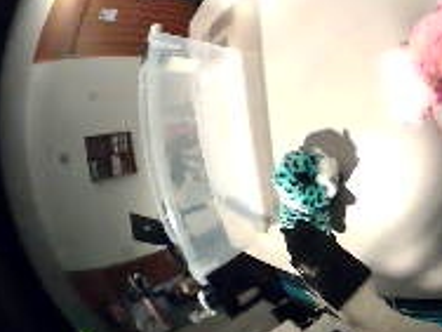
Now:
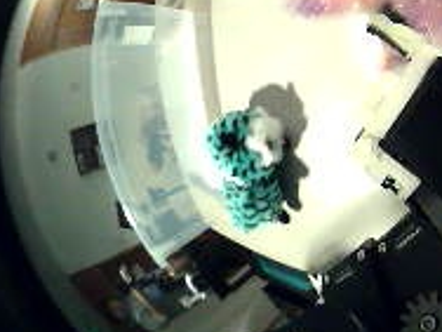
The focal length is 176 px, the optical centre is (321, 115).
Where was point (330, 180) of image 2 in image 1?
[375, 207]
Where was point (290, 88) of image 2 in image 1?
[345, 133]
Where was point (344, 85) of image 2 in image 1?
[392, 135]
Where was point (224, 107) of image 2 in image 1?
[276, 143]
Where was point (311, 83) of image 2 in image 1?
[366, 131]
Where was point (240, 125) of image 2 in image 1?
[310, 165]
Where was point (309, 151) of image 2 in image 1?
[358, 184]
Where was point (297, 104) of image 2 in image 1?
[351, 147]
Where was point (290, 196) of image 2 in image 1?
[335, 221]
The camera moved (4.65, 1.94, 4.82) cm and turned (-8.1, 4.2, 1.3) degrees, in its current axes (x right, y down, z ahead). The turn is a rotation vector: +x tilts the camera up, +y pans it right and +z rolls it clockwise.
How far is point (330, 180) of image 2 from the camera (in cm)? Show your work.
Same point in image 1: (375, 207)
Lens distortion: too large to triangulate
Estimated depth ≈ 17.6 cm
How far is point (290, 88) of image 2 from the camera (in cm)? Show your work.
Same point in image 1: (345, 133)
Lens distortion: small
Corrected for the turn = (345, 133) rotated by (8.1, -4.2, -1.3) degrees = (332, 108)
Parallax in x = 332 - 290 = 42 px
Pixels from centre = 332 - 321 = 11 px
Depth = (focal length * move right - pixels from centre * move ahead) / parallax = (176 * 4.65 - 11 * 4.82) / 42 = (818.4 - 53.02) / 42 = 765.38 / 42 = 18.2 cm
